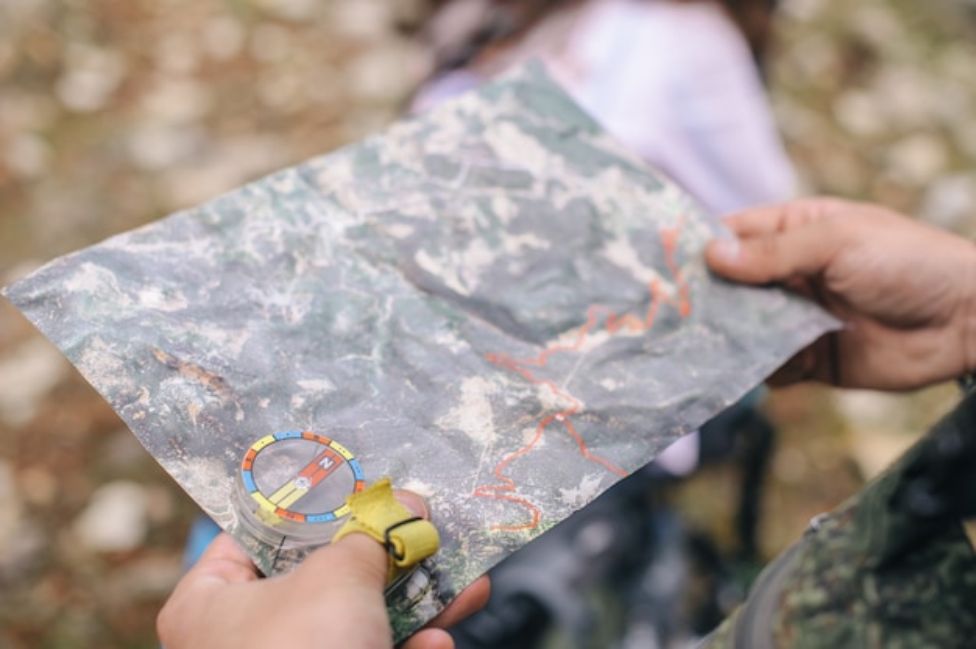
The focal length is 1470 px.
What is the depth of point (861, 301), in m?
0.778
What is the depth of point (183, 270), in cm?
65.5
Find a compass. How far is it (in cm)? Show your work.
Location: (297, 485)
Edges: (242, 509), (357, 461)
Span in the image = sqrt((357 - 242)**2 + (509 - 461)**2) = 125 px
True span ~ 5.0 cm
Distance from the camera = focal length * true span / span in the image = 1470 * 5.0 / 125 = 58.8 cm
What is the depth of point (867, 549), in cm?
62.6
